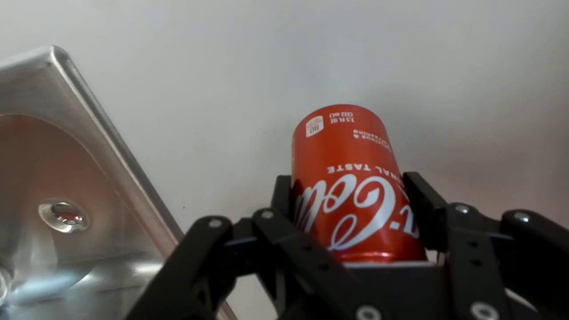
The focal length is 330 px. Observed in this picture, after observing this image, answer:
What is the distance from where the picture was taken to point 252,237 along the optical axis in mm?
118

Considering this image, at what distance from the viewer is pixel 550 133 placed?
0.240 meters

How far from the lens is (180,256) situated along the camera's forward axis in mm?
100

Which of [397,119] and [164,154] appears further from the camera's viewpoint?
[164,154]

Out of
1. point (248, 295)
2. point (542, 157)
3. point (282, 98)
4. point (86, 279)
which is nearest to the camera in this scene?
point (282, 98)

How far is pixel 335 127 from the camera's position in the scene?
0.526 feet

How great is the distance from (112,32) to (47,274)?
482 mm

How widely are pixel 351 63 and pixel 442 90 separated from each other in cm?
6.6

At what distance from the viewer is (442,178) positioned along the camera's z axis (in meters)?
0.266

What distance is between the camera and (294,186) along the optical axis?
6.07 inches

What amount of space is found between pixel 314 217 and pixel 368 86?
0.414 feet

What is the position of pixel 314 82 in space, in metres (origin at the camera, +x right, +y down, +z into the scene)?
(0.019, -0.053, 0.222)

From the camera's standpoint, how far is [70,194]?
413 millimetres

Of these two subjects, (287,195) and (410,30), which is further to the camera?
(410,30)

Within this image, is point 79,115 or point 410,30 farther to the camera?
point 79,115

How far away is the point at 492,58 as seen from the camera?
209 millimetres

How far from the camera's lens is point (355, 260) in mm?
114

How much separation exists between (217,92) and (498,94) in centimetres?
19.4

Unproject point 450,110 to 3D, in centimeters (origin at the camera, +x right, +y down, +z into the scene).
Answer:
(11.6, -3.6, 23.1)

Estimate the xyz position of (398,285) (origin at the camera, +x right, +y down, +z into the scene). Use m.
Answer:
(0.030, 0.034, 0.088)

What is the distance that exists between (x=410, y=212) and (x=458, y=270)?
53 mm

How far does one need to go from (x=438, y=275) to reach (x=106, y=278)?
0.526m

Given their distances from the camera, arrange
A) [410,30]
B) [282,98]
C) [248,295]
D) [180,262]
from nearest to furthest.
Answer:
[180,262] < [410,30] < [282,98] < [248,295]
